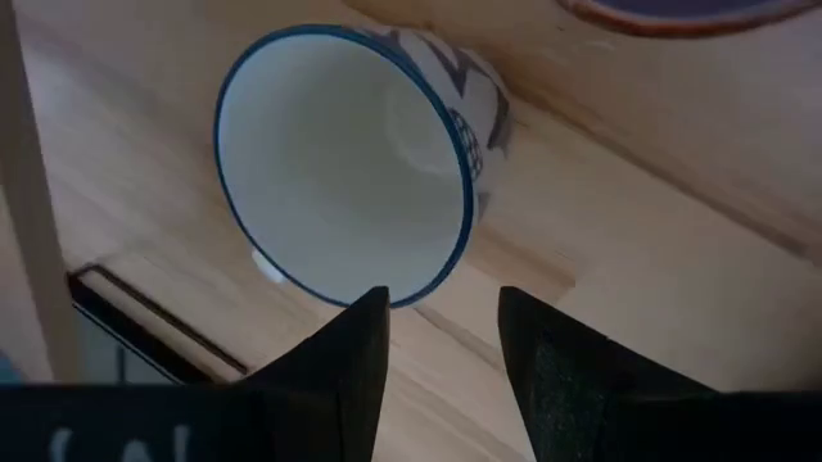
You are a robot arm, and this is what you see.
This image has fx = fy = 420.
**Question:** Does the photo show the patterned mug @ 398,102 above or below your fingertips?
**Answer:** above

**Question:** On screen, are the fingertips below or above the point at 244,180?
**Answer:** below

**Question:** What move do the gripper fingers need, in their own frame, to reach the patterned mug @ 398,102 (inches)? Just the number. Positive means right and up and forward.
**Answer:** -0.7, 1.9, 4.5

